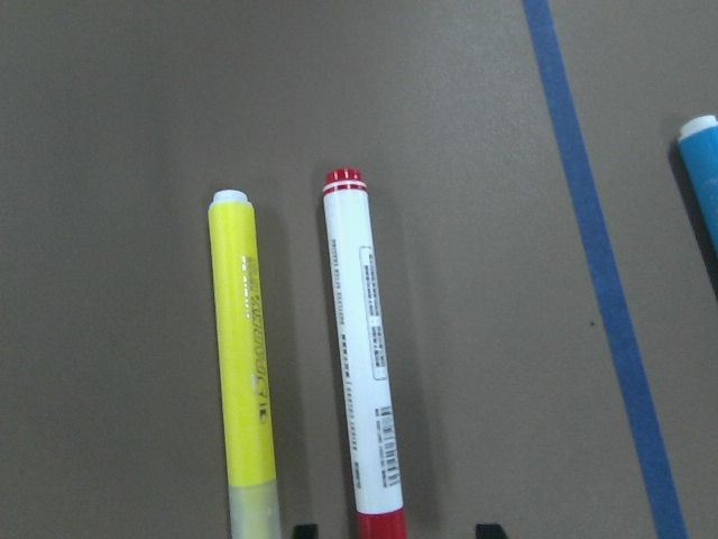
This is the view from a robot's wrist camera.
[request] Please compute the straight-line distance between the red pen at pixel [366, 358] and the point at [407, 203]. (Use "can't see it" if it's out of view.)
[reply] about 0.059 metres
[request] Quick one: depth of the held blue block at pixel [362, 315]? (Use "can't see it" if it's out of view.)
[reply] can't see it
